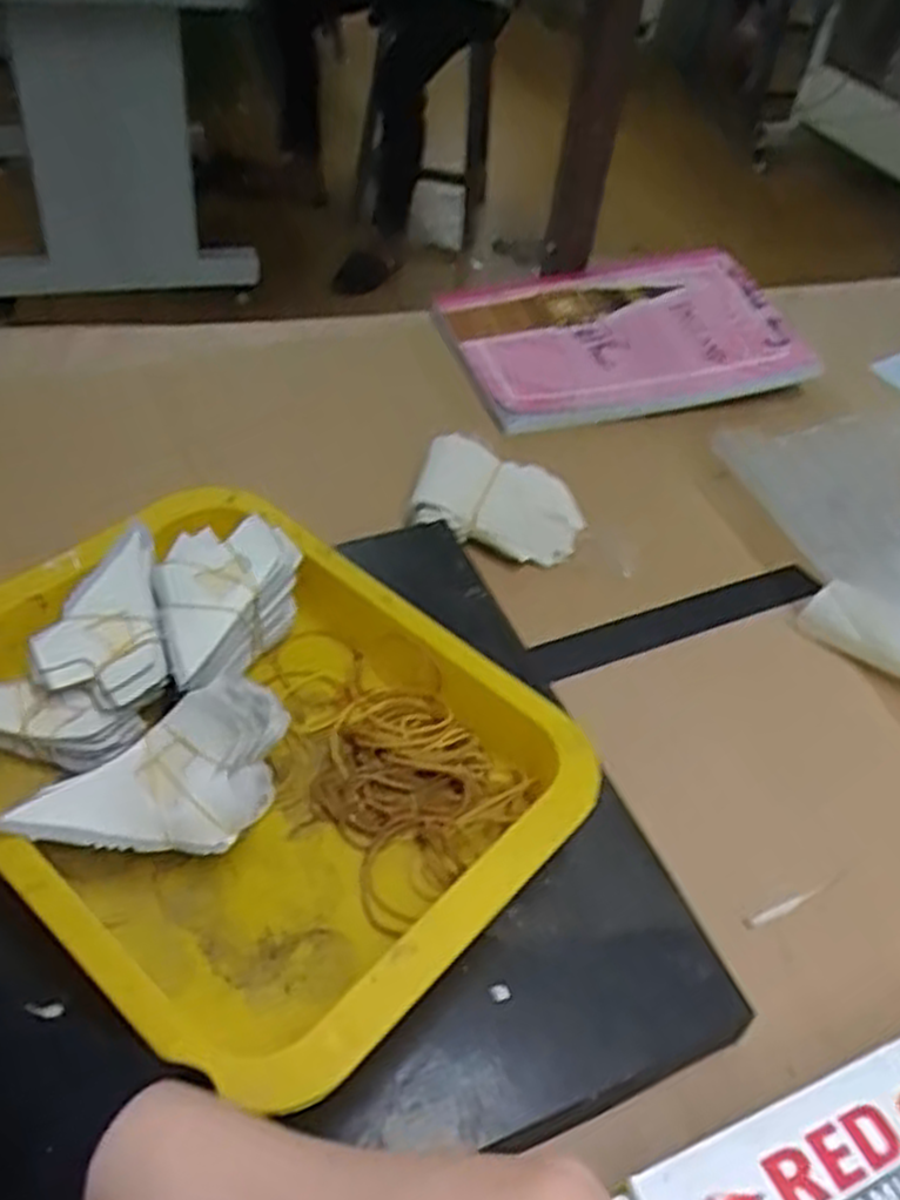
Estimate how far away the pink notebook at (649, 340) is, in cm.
73.0
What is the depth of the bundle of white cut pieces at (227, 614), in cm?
42.8
